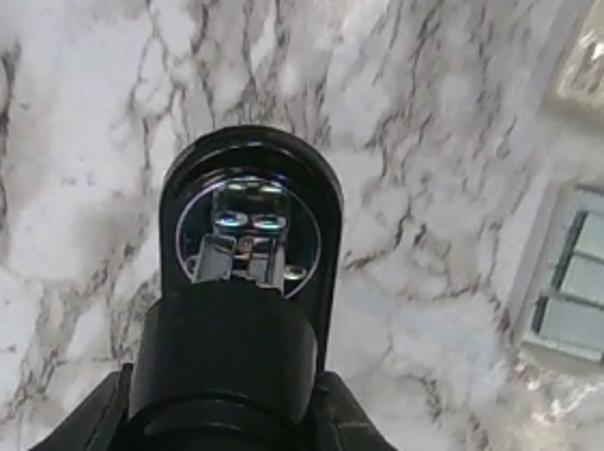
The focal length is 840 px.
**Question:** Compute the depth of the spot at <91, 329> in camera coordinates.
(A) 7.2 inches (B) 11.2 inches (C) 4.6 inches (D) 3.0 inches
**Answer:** (B) 11.2 inches

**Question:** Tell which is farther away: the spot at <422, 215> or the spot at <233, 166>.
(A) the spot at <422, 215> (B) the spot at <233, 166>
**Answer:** (A) the spot at <422, 215>

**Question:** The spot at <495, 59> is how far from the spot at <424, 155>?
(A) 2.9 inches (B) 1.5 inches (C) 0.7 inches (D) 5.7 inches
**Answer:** (B) 1.5 inches

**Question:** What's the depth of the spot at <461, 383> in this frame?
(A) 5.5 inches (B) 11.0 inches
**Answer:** (B) 11.0 inches

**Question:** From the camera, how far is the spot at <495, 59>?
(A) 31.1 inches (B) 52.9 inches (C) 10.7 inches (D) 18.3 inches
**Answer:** (C) 10.7 inches

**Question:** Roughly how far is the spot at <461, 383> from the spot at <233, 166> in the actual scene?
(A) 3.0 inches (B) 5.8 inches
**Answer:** (B) 5.8 inches

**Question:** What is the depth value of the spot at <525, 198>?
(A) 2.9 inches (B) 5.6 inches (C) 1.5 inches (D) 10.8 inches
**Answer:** (D) 10.8 inches

